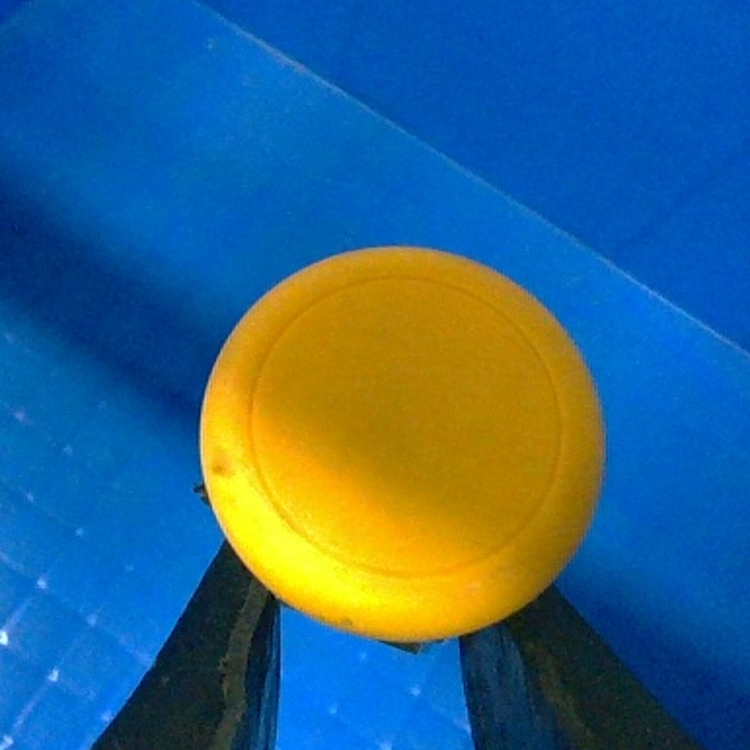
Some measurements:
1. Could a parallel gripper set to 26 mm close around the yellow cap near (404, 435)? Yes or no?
No
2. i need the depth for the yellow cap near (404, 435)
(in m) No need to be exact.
0.07 m
